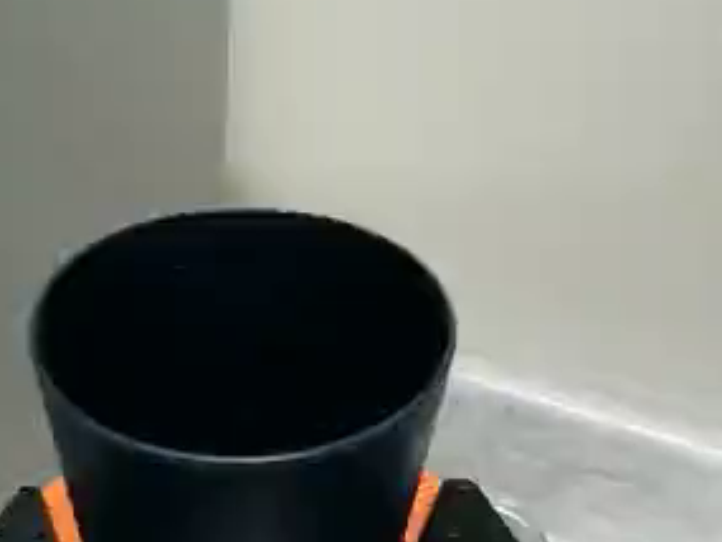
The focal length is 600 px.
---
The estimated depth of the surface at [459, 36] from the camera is 14.7 in.
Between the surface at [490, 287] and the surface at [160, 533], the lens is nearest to the surface at [160, 533].
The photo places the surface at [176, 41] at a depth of 12.2 in.
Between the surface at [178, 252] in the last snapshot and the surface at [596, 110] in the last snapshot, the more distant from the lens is the surface at [596, 110] in the last snapshot.
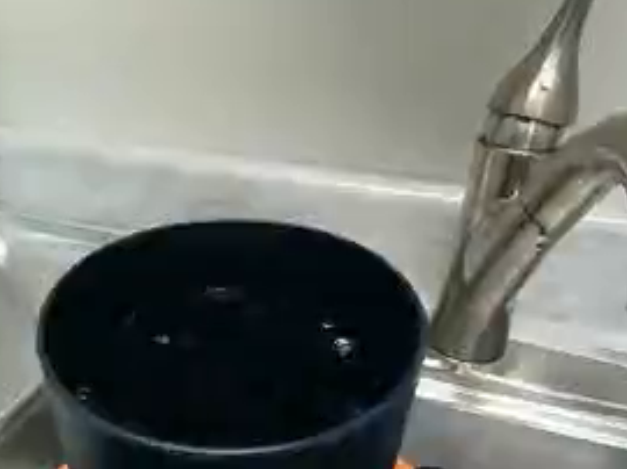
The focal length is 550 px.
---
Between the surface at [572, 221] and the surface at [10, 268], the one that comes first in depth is the surface at [572, 221].
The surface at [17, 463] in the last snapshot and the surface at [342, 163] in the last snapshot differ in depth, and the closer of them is the surface at [17, 463] in the last snapshot.
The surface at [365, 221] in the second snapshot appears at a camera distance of 18.9 in.
